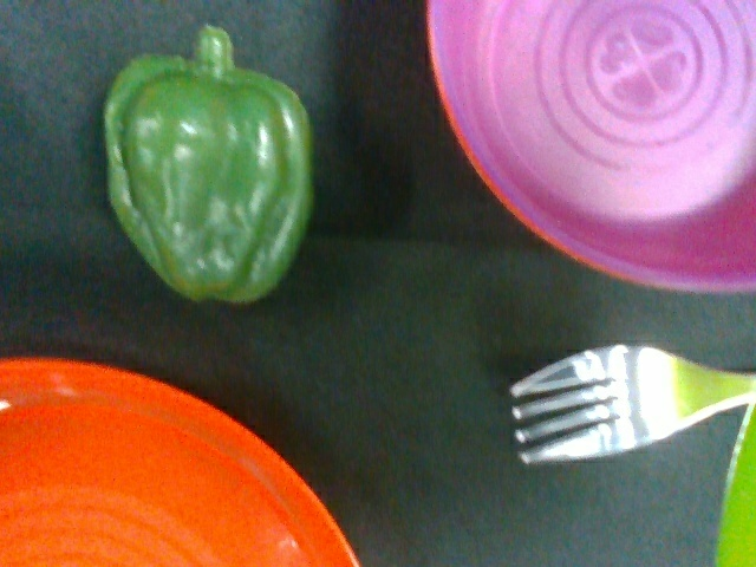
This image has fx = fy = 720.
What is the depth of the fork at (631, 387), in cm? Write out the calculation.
Physical span ≈ 2.9 cm
Opposite edges: (623, 345), (643, 447)
Span in pixels = √((643 − 623)² + (447 − 345)²) = 104 px
Depth = focal length × physical span / span in pixels = 720 × 2.9 / 104 = 20.1 cm
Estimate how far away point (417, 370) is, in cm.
20.4
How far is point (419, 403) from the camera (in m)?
0.204
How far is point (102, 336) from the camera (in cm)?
20.5
